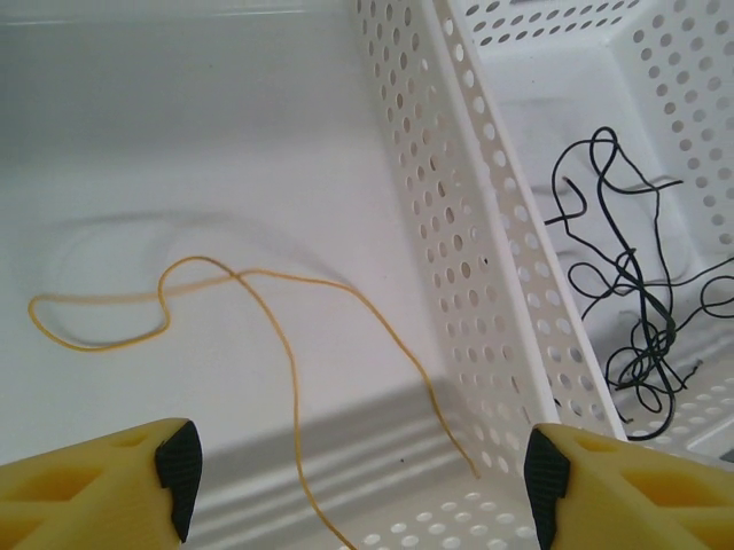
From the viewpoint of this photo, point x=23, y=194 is 22.4 cm away.
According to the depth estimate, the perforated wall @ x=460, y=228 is 22.8 cm from the camera.
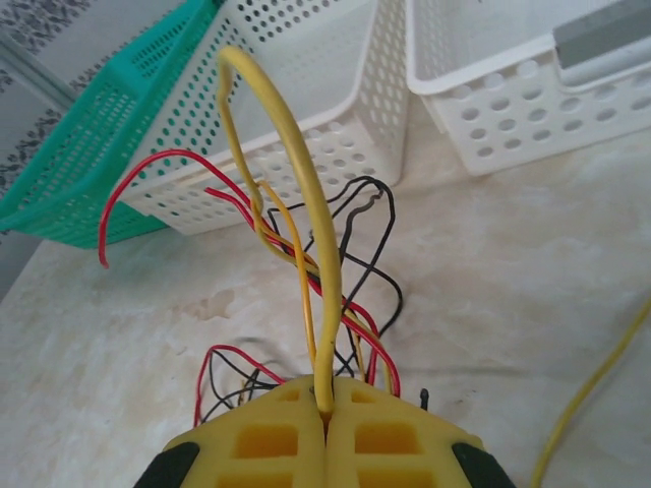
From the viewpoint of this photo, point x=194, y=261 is 37.7 cm away.
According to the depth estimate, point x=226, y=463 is 5.9 cm from the camera.
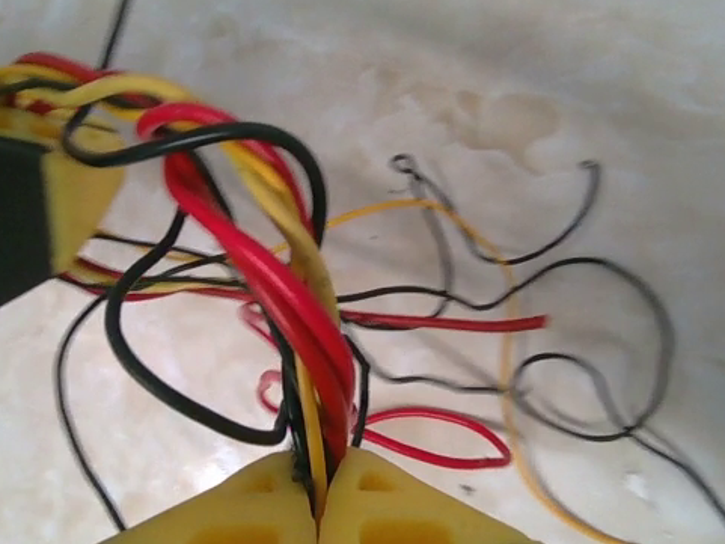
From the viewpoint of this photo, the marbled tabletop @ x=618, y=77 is 21.2 cm away.
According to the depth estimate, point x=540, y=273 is 20.7 cm from the camera.
